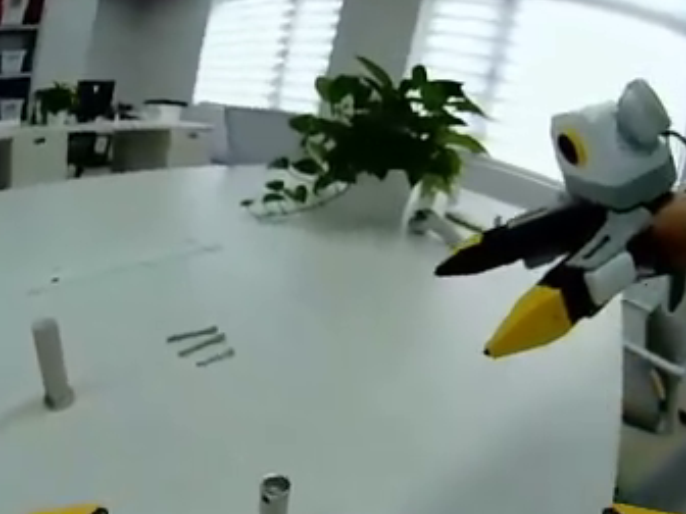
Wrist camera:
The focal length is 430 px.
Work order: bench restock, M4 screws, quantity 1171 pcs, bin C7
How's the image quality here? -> Bright but soft and slightly blurry
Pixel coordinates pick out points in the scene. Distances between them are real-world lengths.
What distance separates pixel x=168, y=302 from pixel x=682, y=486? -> 0.50 meters
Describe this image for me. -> A white table in a bright office holds a leafy plant, three small screw-like pieces, an upright pale cylinder and a small metallic cylinder, with a yellow-tipped gripper reaching in from the right.
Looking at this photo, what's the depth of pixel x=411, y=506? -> 0.24 meters
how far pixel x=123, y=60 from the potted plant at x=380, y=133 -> 5.28 meters
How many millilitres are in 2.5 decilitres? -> 250 mL
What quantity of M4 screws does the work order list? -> The work order lists 1171 pcs of M4 screws.
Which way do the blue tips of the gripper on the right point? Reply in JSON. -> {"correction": "the tips are yellow and black, not blue", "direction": "down and to the left"}
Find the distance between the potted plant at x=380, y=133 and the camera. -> 0.86 meters
